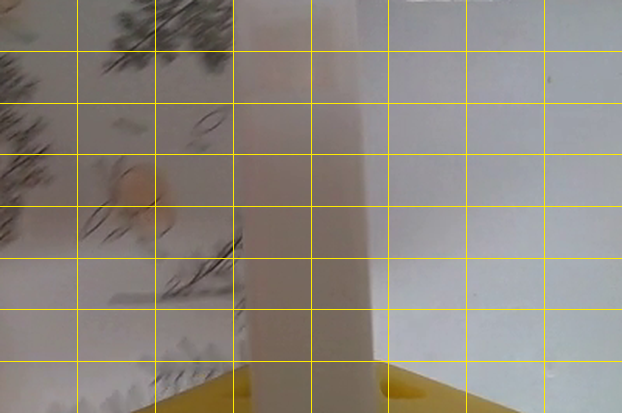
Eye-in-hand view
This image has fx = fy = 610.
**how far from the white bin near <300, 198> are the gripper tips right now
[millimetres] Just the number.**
50

